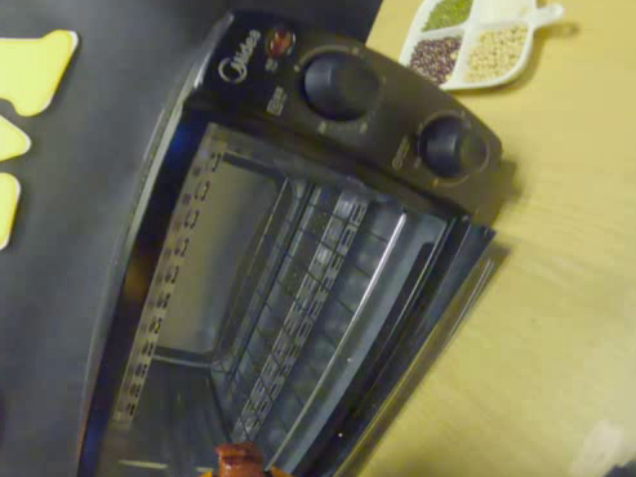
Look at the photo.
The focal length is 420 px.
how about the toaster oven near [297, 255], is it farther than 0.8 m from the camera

No

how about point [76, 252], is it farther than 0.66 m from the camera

No

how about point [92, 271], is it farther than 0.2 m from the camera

Yes

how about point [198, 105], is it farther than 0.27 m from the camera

No

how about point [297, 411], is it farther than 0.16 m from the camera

Yes

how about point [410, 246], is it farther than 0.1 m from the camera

Yes

